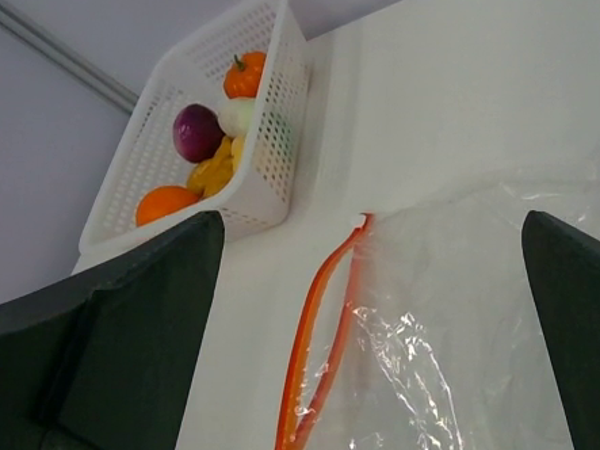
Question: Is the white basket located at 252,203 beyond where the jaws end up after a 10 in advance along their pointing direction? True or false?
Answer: false

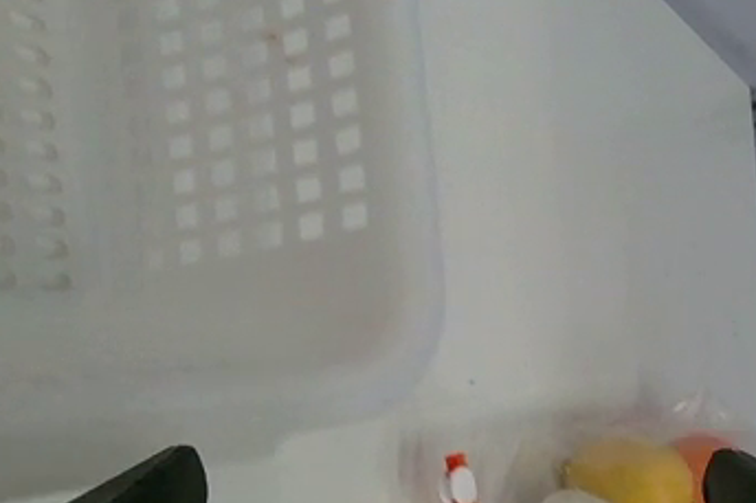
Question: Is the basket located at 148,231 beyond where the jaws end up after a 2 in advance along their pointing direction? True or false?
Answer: true

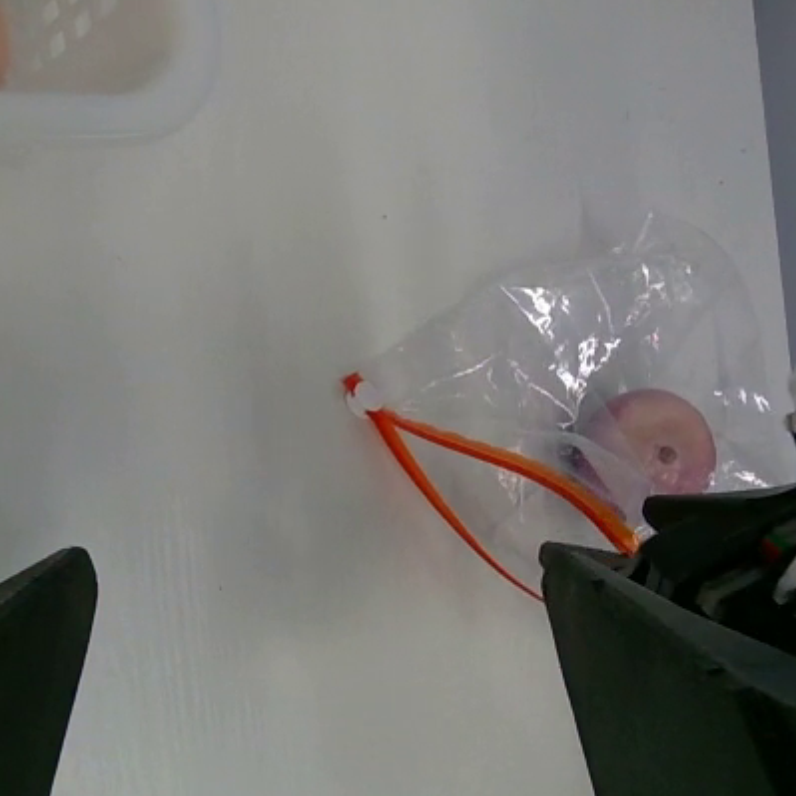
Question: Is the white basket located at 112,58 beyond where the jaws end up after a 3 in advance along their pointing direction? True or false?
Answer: true

